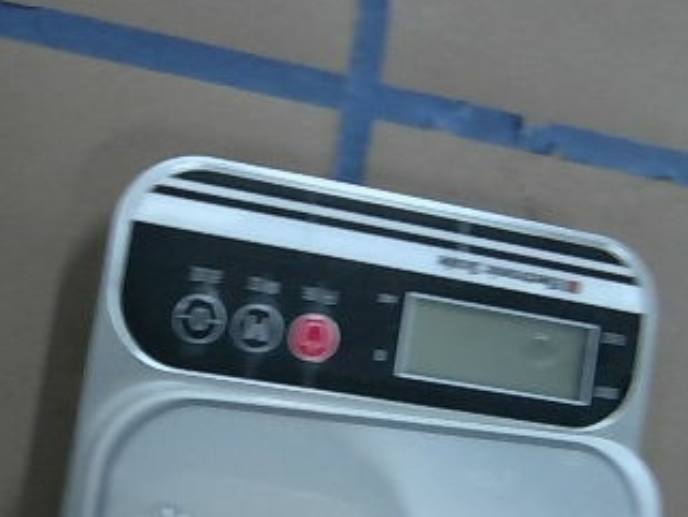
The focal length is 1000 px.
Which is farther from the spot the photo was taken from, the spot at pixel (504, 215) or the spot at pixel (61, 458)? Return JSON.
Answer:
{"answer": "spot at pixel (504, 215)"}
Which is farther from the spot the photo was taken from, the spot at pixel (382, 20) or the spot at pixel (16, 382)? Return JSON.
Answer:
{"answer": "spot at pixel (382, 20)"}
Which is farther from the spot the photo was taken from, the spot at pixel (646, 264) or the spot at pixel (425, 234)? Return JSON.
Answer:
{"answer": "spot at pixel (646, 264)"}
